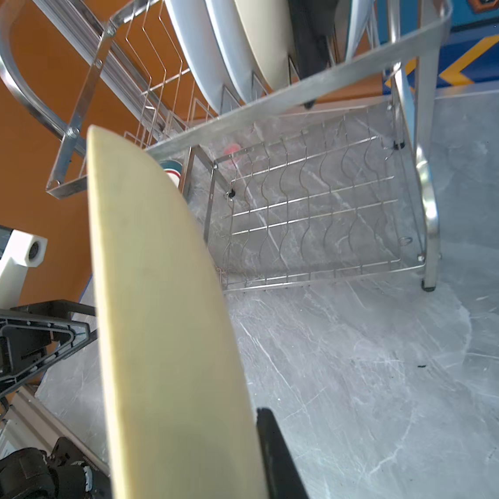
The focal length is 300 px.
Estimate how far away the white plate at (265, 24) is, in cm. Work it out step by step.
Physical span ≈ 2.5 cm
Edge pixels: (250, 46), (292, 33)
Span in pixels = sqrt((292 - 250)^2 + (46 - 33)^2) = 44 px
Distance = focal length * physical span / span in pixels = 300 * 2.5 / 44 = 17.0 cm
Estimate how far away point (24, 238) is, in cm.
30.0
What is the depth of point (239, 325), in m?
0.488
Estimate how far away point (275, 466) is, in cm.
6.6
